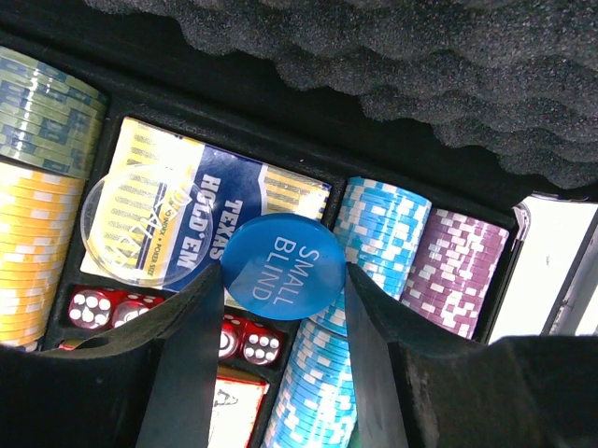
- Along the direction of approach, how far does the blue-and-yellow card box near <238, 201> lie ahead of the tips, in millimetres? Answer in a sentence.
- The fingertips would come level with the blue-and-yellow card box near <238, 201> after a forward move of 29 millimetres.
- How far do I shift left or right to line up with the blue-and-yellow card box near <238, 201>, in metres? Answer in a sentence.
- Lining my fingers up with the blue-and-yellow card box near <238, 201> takes a sideways move of 0.021 metres to the left.
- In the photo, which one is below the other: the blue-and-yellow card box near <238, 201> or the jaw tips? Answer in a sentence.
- The jaw tips appear below the blue-and-yellow card box near <238, 201> in the photo.
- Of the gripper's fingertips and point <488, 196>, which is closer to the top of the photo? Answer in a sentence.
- Point <488, 196> is nearer the top of the photo than the gripper's fingertips.
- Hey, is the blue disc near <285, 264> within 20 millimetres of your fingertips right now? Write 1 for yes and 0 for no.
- 1
